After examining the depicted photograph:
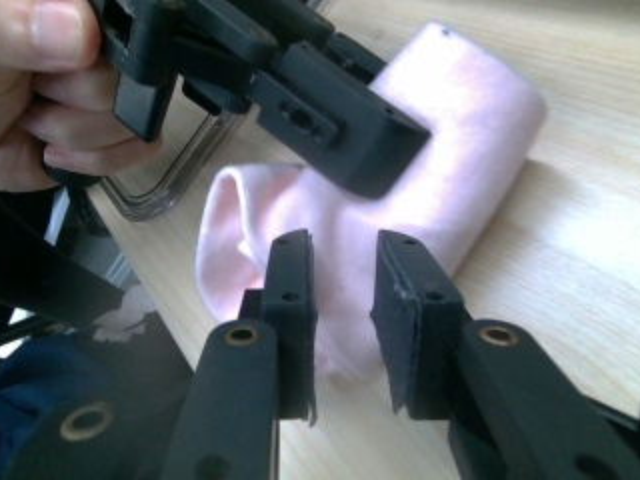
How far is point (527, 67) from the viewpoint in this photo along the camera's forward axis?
0.137 metres

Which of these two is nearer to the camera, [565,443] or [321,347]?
[565,443]

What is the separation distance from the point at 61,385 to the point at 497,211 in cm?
27.1

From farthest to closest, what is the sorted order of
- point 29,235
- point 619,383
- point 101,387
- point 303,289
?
point 29,235, point 101,387, point 619,383, point 303,289

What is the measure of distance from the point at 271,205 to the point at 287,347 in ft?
0.178

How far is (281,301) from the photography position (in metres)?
0.070

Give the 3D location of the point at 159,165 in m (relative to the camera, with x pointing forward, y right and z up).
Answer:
(0.228, -0.086, 0.040)

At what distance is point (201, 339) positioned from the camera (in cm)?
17.1

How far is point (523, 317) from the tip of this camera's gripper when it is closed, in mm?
49

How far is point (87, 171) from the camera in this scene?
159 mm

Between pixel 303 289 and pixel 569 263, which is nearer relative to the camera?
pixel 303 289

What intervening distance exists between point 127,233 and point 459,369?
0.199 meters

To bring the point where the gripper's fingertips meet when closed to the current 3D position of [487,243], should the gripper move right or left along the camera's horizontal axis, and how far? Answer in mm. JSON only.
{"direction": "right", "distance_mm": 42}

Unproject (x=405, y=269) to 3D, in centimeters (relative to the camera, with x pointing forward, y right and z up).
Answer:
(7.8, 1.5, -0.5)

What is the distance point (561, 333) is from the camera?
107 millimetres

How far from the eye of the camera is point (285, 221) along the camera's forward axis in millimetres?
117

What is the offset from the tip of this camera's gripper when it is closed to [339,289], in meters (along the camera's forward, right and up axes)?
(0.003, 0.000, -0.007)

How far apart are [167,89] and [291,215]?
0.049 meters

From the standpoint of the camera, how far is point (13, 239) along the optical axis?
1.295 ft

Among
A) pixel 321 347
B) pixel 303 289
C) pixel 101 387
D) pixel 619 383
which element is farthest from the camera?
pixel 101 387

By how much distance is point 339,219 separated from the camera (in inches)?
4.60

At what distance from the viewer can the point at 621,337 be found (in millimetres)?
101

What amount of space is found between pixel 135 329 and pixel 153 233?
0.133m

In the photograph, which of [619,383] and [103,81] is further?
[103,81]

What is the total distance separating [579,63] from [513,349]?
105 mm

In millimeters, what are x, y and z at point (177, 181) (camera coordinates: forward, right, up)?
(211, -70, 29)

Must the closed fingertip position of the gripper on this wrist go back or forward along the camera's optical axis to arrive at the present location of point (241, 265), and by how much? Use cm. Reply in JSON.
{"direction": "forward", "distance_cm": 2.0}
